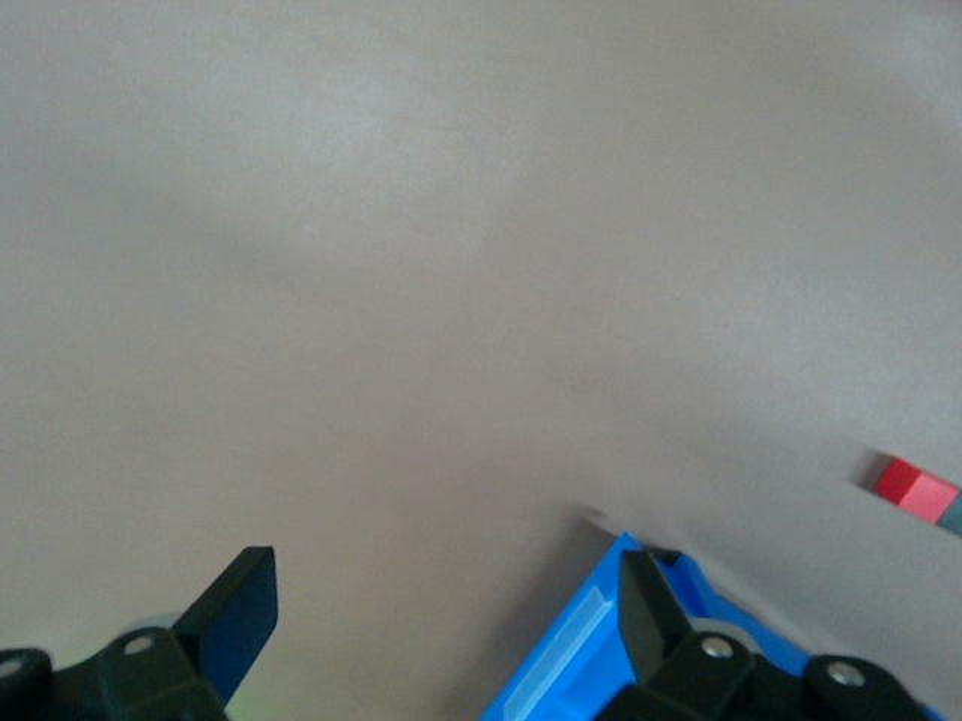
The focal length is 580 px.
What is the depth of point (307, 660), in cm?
58.2
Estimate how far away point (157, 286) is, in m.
0.52
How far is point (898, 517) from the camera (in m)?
0.49
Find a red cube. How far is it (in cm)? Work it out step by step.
Position in the image: (916, 484)
Edges: (906, 511), (925, 472)
Span in pixels = sqrt((925 - 906)^2 + (511 - 472)^2) = 43 px
Actual span ≈ 3.7 cm
Distance from the camera = focal length * actual span / span in pixels = 580 * 3.7 / 43 = 49.9 cm
